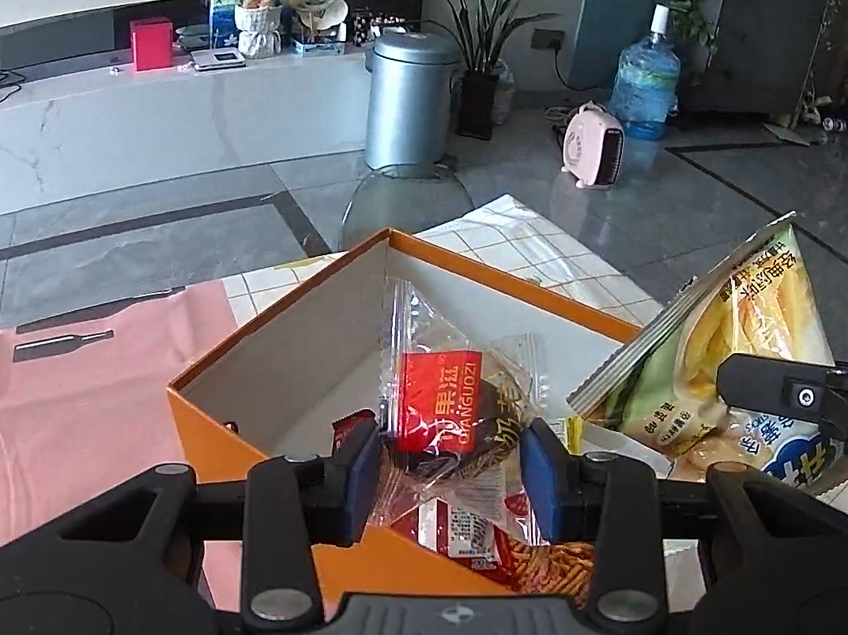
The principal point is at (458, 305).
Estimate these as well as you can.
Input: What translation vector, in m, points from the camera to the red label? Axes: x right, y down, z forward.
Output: (-0.002, 0.028, 0.140)
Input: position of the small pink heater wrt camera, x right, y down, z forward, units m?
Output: (0.446, -0.460, 1.784)
